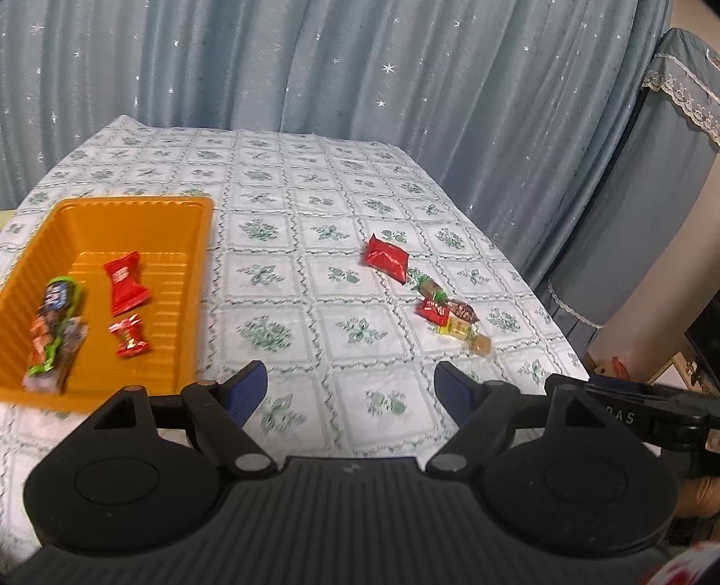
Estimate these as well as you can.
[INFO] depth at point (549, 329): 0.43 m
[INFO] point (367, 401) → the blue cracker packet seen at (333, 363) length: not in the image
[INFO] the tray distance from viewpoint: 0.29 m
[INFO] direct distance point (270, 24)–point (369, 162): 0.42 m
